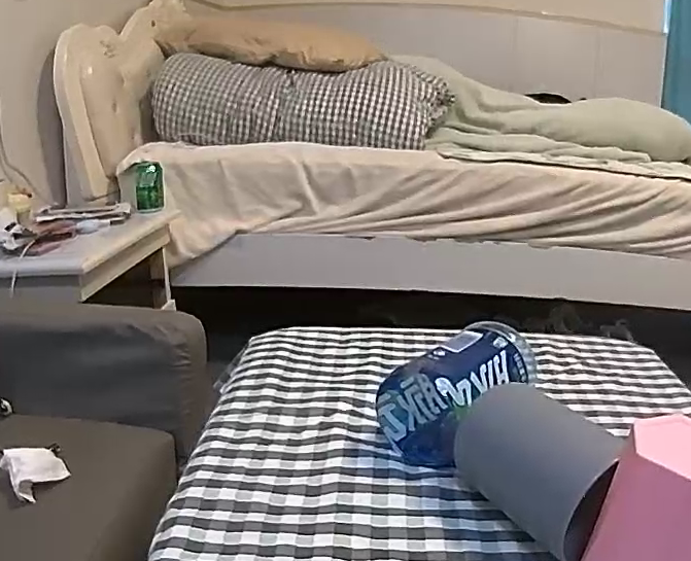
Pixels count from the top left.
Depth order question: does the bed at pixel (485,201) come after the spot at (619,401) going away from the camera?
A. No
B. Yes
B

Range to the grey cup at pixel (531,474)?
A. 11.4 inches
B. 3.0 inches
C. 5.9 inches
A

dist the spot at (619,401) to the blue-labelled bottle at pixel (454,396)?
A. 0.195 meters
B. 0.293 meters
A

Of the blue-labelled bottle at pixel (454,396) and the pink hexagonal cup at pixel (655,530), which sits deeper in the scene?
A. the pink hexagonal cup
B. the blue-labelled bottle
B

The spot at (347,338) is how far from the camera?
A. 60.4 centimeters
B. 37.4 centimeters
A

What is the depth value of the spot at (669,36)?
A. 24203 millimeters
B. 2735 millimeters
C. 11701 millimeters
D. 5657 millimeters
B

